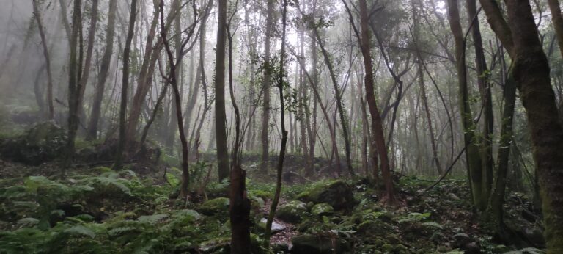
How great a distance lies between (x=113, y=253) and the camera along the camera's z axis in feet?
11.9

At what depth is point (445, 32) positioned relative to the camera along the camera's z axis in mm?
15836

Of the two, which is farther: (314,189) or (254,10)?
(254,10)

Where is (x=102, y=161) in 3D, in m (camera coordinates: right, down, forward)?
(-5.52, 1.07, 10.20)

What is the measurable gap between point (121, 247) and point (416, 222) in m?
4.63

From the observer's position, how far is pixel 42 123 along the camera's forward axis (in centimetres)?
1045

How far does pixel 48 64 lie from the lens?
37.0 feet

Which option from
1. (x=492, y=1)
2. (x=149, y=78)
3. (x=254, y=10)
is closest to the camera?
(x=492, y=1)

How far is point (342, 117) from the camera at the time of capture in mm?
9828

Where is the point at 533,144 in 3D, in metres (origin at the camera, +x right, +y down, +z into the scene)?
(2.20, 0.15, 2.90)

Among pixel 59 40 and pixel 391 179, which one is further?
pixel 59 40

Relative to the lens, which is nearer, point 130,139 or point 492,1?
point 492,1

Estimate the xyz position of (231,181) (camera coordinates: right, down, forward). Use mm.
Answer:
(-549, 597, 3625)

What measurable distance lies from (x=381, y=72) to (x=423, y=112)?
4.96 metres

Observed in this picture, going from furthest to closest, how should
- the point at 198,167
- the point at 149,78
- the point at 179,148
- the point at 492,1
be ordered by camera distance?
the point at 179,148, the point at 149,78, the point at 198,167, the point at 492,1

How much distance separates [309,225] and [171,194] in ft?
9.20

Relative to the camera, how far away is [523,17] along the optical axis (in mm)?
2988

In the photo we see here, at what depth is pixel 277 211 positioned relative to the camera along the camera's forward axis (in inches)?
258

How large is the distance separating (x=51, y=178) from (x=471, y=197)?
883 cm

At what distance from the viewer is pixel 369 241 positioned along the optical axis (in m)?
5.13

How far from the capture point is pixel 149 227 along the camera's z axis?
164 inches

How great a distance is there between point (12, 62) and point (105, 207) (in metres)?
29.9

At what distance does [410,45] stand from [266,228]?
13.4 meters
